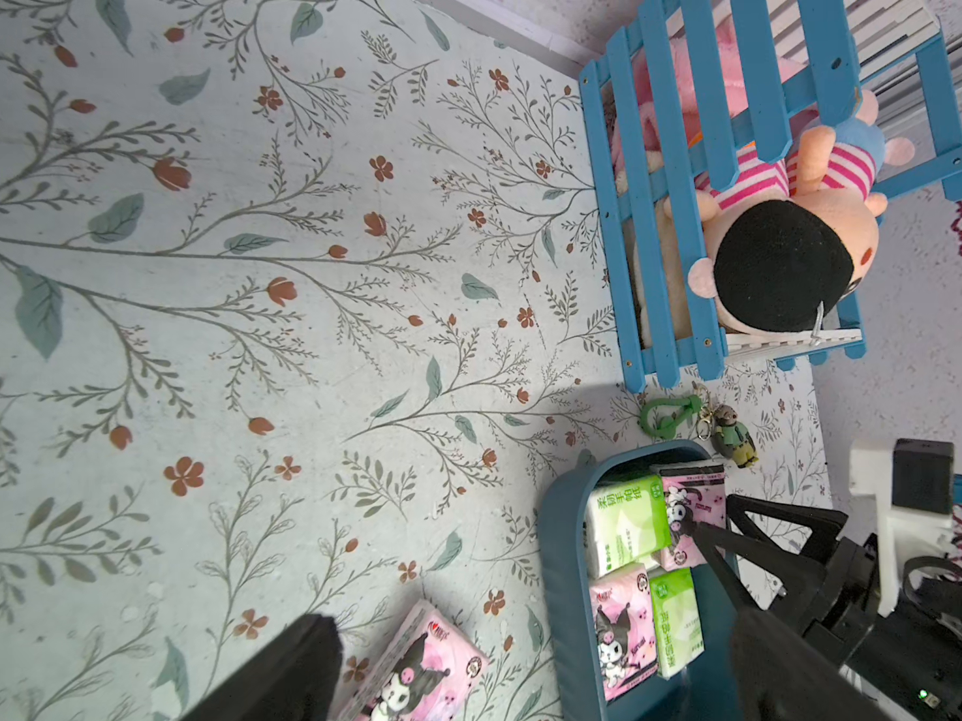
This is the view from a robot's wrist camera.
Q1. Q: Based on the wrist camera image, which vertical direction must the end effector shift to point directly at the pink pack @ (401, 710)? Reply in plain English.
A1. In the camera picture, the vertical way to aim at the pink pack @ (401, 710) is down.

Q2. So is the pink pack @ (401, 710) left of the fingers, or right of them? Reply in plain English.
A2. To center on the pink pack @ (401, 710), the arm must translate left.

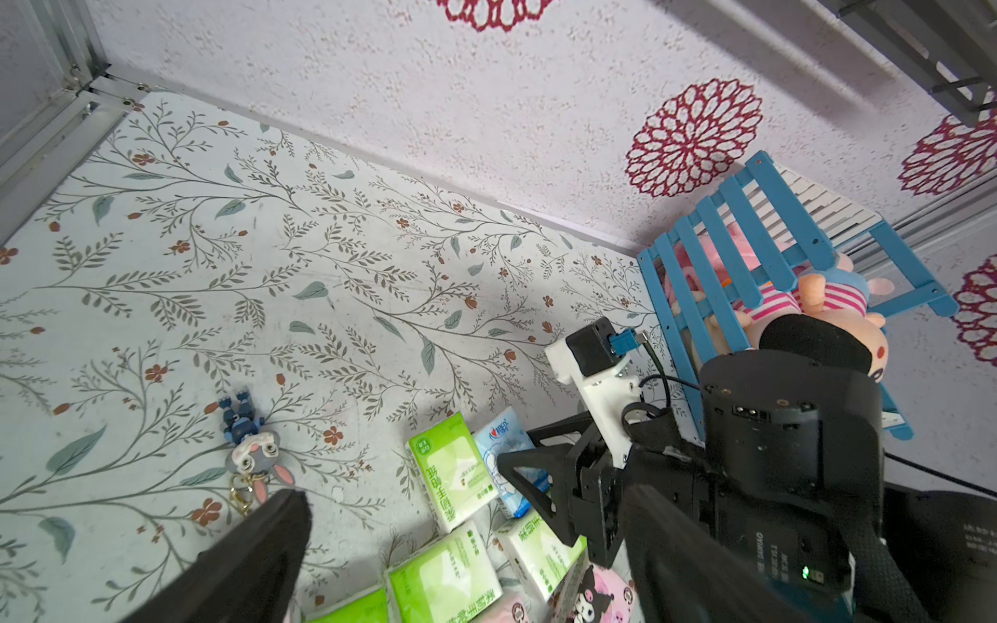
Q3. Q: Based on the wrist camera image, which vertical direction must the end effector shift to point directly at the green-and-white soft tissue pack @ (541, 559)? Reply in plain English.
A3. In the camera picture, the vertical way to aim at the green-and-white soft tissue pack @ (541, 559) is down.

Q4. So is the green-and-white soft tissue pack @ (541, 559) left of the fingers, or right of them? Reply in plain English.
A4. To center on the green-and-white soft tissue pack @ (541, 559), the arm must translate right.

